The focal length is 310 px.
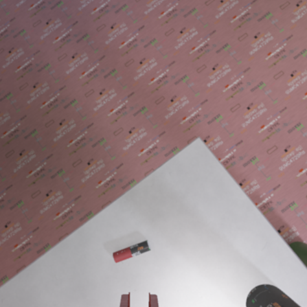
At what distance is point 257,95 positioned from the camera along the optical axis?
1.22 metres

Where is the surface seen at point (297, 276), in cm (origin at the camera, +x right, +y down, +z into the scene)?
(18.1, 15.4, 39.4)

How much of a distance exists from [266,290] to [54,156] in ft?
3.42

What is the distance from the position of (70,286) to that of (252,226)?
10.15 inches

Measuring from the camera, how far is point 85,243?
0.42m

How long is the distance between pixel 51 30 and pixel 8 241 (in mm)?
923

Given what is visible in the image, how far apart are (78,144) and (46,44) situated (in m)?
0.48

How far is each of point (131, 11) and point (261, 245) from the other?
119.8cm

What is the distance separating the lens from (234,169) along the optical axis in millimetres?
1180

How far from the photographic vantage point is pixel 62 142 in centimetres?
125.1

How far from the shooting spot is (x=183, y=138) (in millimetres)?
1214

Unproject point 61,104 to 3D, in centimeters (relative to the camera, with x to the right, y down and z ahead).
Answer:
(-39.3, -21.1, 127.8)

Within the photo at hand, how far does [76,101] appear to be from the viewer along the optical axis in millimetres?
1274

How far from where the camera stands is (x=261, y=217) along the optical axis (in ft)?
1.34

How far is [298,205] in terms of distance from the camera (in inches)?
45.00

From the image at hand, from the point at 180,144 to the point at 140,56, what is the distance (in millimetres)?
409

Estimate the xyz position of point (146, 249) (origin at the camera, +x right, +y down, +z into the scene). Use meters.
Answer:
(-0.009, 0.125, 0.399)

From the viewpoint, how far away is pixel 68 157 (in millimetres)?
1239
